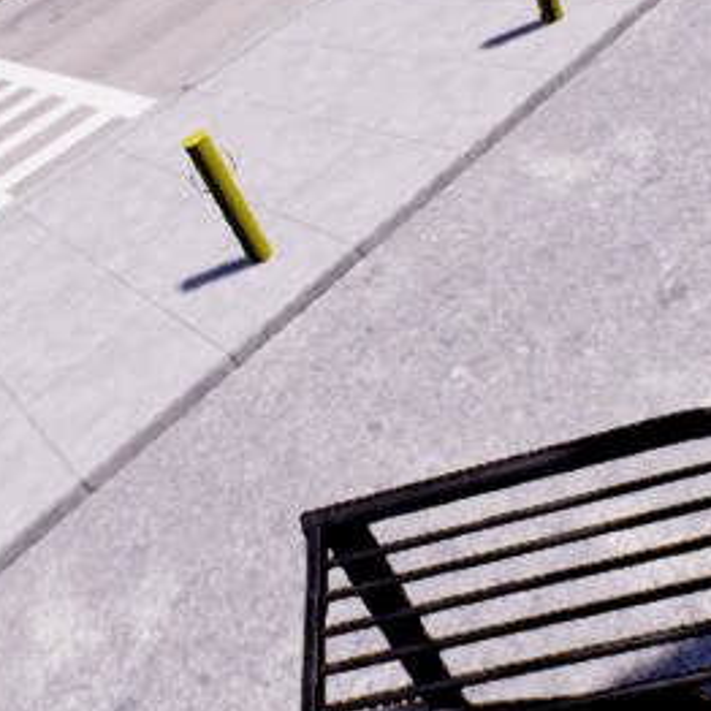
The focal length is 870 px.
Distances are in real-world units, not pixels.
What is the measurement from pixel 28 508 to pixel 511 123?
4.83 meters

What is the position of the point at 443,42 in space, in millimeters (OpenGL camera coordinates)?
(946, 3358, -8868)

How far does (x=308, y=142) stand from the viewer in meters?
8.36

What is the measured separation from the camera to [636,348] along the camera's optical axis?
5112mm

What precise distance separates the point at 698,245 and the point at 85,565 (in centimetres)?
434

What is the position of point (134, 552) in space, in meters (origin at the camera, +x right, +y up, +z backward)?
(-1.35, -1.16, -5.54)

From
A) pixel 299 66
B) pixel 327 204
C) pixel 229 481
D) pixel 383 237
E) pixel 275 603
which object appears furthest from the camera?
pixel 299 66

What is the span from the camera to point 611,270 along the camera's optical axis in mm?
5648

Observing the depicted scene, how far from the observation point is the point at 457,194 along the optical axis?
22.9 ft

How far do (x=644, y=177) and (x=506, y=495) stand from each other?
2.79 m

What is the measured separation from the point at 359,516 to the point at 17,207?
9112 mm

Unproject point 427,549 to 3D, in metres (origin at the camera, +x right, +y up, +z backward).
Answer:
(0.37, -0.97, -4.73)

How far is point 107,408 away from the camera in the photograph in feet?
21.2

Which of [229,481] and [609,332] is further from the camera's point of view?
[229,481]

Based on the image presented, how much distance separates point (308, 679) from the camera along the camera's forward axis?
71.5 inches

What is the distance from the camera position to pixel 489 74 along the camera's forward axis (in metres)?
7.93

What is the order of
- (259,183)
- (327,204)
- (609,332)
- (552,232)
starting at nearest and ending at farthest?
(609,332) < (552,232) < (327,204) < (259,183)

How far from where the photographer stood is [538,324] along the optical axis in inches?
219

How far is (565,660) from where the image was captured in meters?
1.66

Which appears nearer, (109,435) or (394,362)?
(394,362)

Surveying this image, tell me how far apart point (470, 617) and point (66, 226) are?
6.50 metres

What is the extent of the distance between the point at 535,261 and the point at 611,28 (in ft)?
10.3

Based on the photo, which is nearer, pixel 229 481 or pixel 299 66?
pixel 229 481
